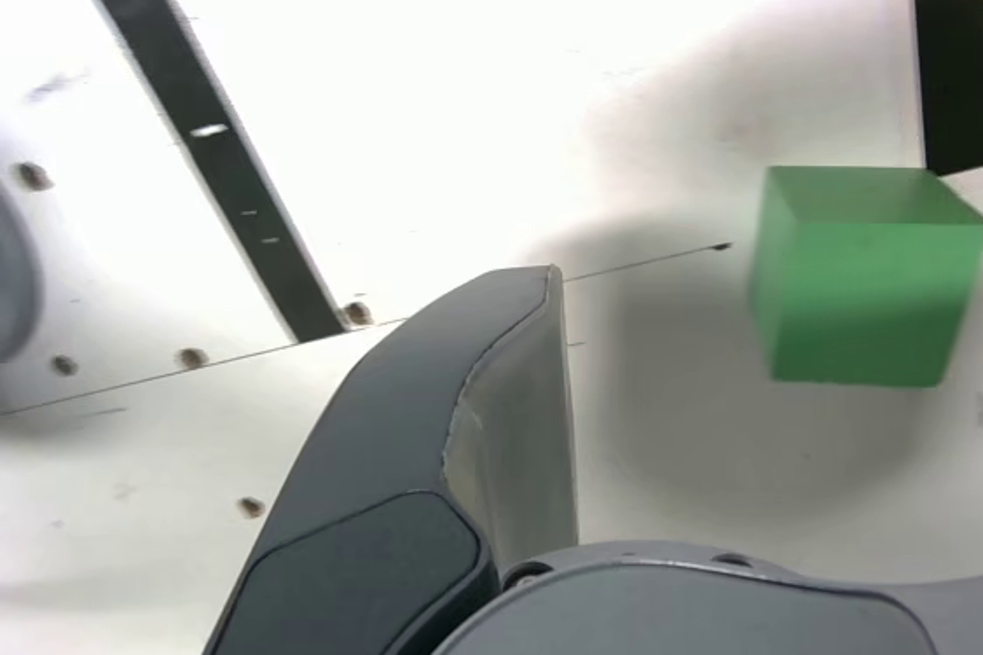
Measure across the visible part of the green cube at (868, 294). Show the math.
Real size: about 5.3 cm
Edge pixels: (863, 382), (876, 168)
Size in pixels = sqrt((876 - 863)^2 + (382 - 168)^2) = 214 px
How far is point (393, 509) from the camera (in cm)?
7.4
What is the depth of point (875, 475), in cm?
21.9
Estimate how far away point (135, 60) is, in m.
0.180
